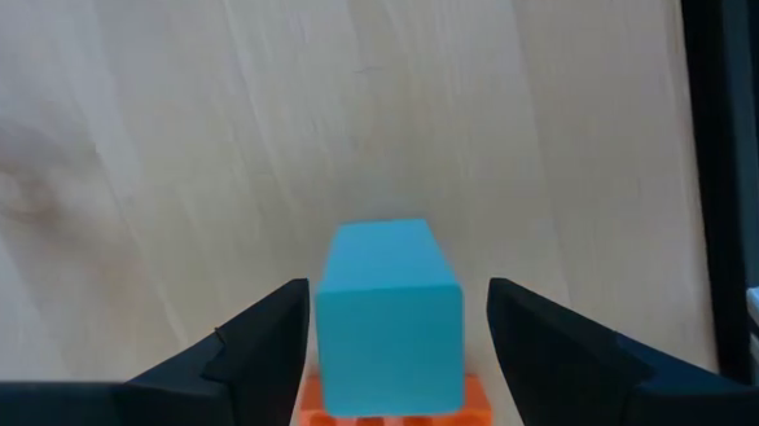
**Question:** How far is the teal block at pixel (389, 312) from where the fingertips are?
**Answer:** 1.9 cm

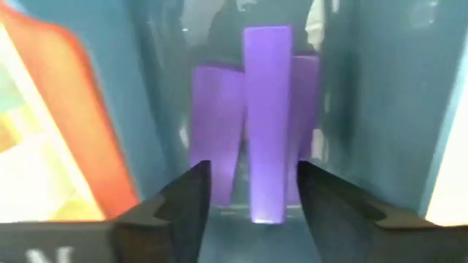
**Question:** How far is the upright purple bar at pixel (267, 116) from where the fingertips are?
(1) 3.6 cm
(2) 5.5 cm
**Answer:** (1) 3.6 cm

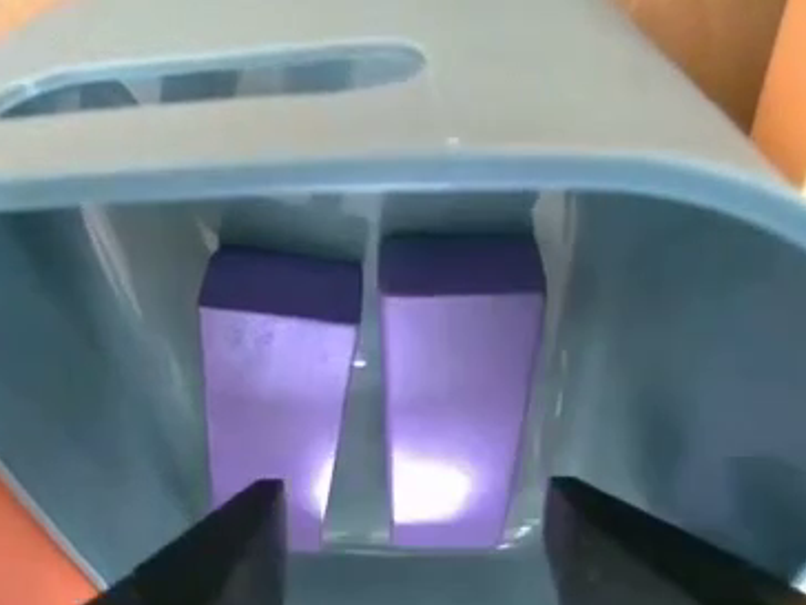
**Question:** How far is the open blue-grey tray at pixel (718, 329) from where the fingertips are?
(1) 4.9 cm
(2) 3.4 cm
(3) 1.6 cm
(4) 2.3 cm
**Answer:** (1) 4.9 cm

